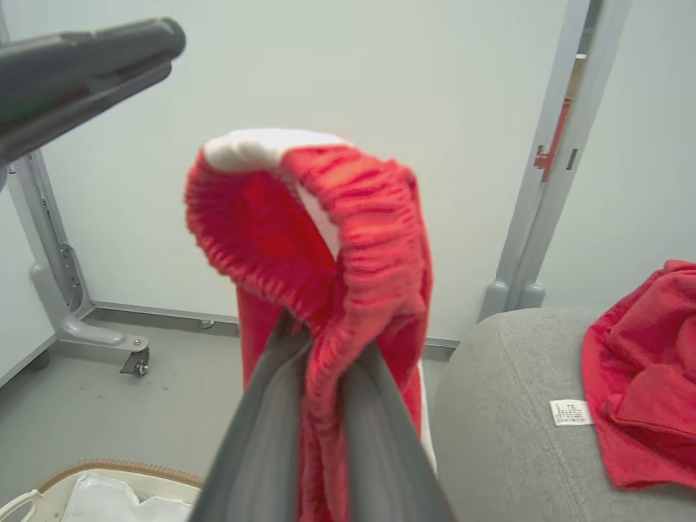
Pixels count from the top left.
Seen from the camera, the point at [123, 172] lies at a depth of 67.6 cm.
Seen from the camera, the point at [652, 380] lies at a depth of 28.3 cm.
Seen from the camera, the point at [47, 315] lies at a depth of 68.0 cm.
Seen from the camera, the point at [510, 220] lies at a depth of 68.5 cm.
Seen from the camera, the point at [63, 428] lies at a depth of 60.7 cm.
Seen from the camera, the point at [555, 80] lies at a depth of 58.2 cm.
